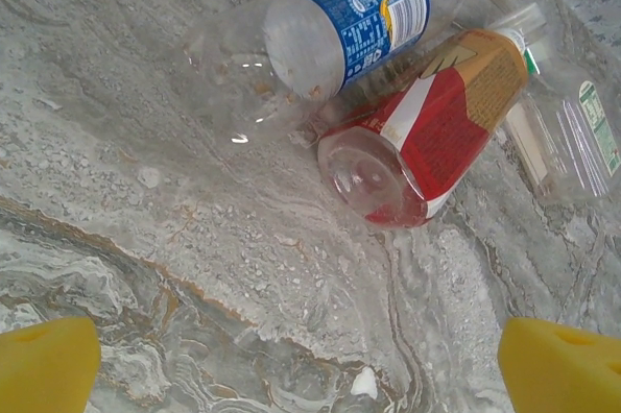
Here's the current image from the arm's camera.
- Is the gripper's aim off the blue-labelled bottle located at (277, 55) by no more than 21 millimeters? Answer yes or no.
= No
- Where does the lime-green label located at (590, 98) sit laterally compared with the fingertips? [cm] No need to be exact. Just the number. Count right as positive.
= 23
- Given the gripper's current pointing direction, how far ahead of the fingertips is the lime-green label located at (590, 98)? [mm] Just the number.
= 247
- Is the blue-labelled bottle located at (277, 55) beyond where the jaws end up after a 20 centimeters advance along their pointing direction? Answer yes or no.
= No
